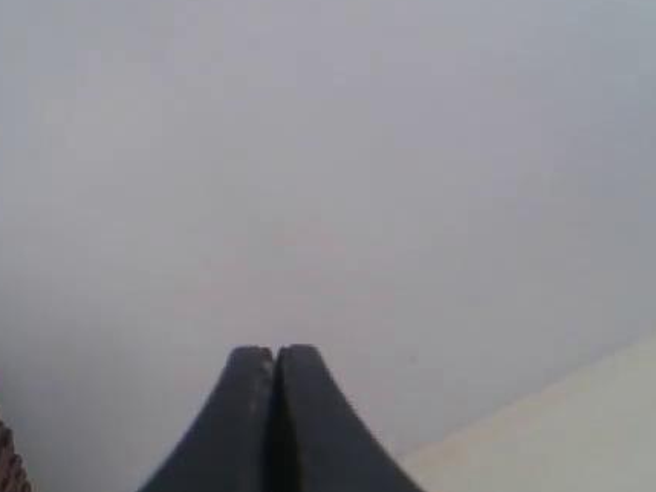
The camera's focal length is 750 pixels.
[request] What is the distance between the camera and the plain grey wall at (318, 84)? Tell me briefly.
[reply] 644 millimetres from the camera.
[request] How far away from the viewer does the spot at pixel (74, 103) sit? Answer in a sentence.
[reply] It's roughly 614 millimetres from the lens.
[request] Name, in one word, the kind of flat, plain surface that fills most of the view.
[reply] Wall
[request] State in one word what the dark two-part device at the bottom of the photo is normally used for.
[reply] Gripping
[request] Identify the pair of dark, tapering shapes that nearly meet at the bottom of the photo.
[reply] They are the fingers of the gripper that the camera is mounted on.
